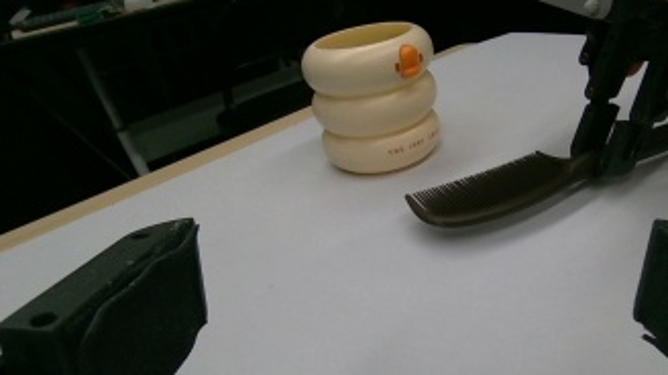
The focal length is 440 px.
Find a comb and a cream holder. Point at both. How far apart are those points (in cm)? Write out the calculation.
Comb: at (516, 186), depth ≈ 28.4 cm
Cream holder: at (365, 74), depth ≈ 31.2 cm
Difference in the image plane ≈ 12.8 cm
Depth difference = 31.2 - 28.4 = 2.8 cm
Distance = √(difference in the image plane² + depth difference²) = √(12.8² + 2.8²) = 13.1 cm
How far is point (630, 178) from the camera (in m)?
0.305
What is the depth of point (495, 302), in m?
0.229
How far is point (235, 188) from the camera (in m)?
0.388
